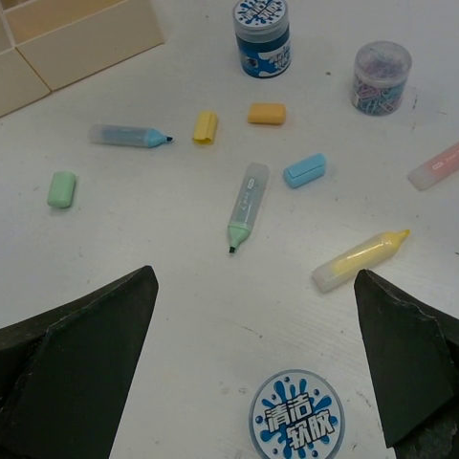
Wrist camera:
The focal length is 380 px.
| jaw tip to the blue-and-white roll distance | 6 inches. |
